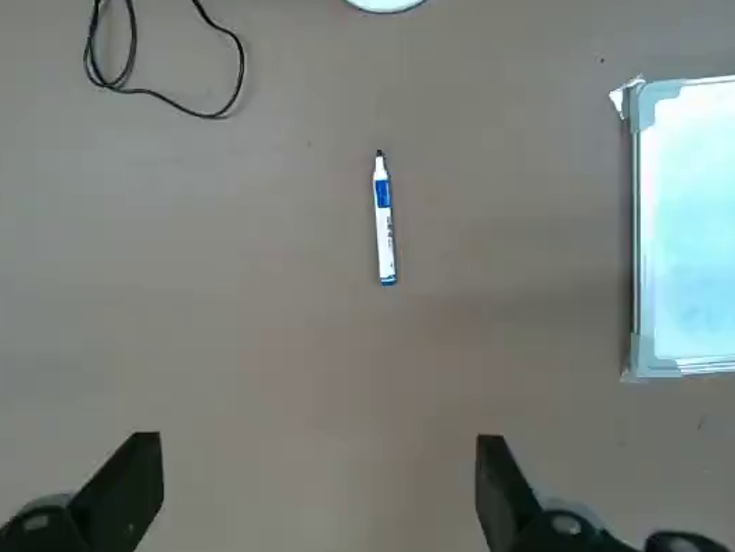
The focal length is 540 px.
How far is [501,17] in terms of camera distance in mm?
521

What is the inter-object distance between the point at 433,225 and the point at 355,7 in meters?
0.228

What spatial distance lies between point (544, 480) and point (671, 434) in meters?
0.144

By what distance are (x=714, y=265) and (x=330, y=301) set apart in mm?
391

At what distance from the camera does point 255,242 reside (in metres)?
0.561

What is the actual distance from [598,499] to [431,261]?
1.067 ft

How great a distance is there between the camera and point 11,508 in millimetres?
615

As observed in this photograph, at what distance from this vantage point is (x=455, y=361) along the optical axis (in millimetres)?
578

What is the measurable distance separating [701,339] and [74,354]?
668 millimetres

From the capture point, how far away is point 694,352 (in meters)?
0.562

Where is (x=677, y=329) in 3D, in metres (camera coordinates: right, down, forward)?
(0.317, 0.055, 0.559)

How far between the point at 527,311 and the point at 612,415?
0.488 ft

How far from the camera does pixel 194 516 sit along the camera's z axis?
61.2 centimetres

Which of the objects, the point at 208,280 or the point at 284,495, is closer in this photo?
the point at 208,280

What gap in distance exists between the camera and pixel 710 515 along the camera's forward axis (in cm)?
60.2

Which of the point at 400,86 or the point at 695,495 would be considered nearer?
the point at 400,86

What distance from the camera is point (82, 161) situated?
0.550m

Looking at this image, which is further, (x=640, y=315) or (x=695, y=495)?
(x=695, y=495)

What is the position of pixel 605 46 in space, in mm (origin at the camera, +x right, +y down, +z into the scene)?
(231, -223, 524)

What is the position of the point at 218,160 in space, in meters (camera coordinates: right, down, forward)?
(-0.154, -0.119, 0.548)

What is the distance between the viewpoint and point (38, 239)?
1.851 ft
